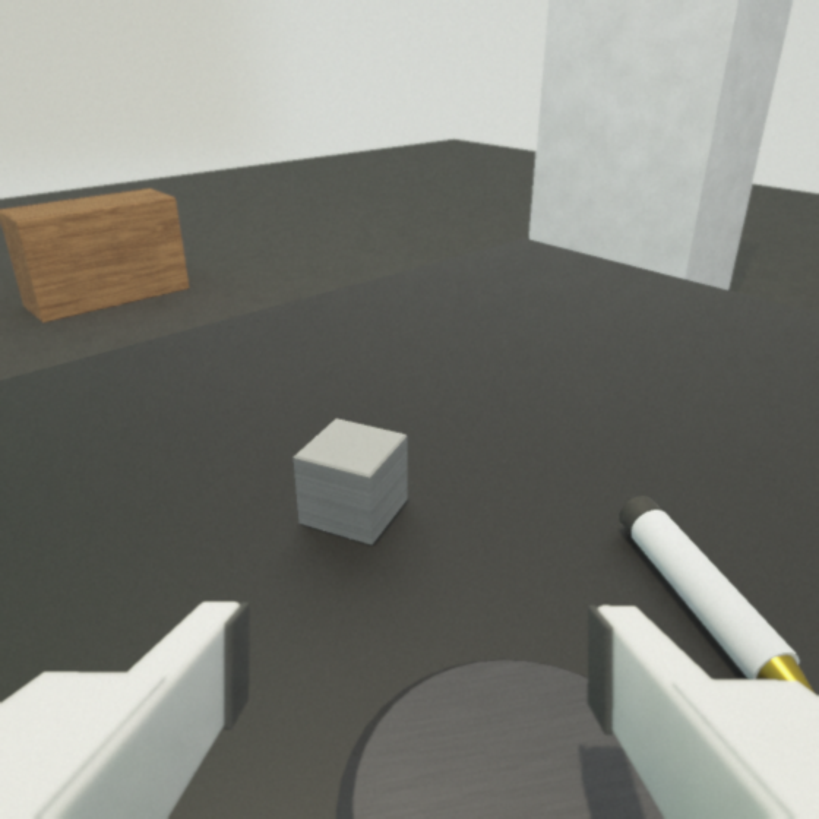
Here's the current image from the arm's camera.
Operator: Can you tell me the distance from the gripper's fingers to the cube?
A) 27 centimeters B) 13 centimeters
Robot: B
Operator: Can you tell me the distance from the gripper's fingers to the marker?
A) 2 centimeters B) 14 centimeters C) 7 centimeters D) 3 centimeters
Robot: B
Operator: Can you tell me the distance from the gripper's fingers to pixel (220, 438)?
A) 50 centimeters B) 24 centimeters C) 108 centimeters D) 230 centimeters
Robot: B
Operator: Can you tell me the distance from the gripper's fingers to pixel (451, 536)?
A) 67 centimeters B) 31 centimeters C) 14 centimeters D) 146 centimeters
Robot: C
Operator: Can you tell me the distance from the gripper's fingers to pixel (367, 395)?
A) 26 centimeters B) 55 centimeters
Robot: A
